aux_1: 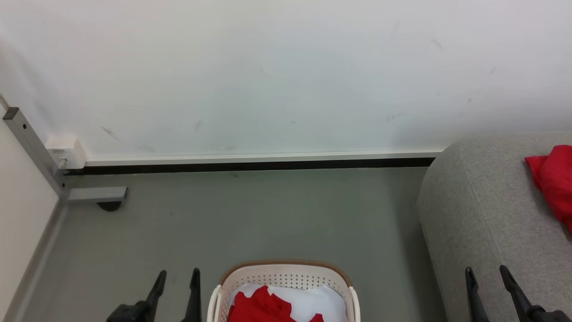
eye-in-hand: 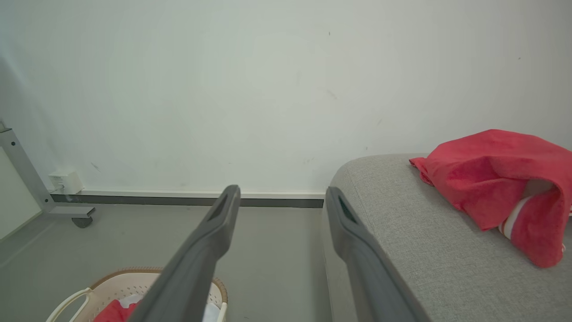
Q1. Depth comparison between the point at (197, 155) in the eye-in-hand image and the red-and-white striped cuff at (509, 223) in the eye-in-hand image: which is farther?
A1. the point at (197, 155) in the eye-in-hand image

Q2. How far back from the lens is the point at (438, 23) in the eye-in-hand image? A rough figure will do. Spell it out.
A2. five hundred forty-six millimetres

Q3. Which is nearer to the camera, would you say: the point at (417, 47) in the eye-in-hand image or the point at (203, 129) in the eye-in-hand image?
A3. the point at (417, 47) in the eye-in-hand image

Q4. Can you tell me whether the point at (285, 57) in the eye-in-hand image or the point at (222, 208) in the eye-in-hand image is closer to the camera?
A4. the point at (222, 208) in the eye-in-hand image

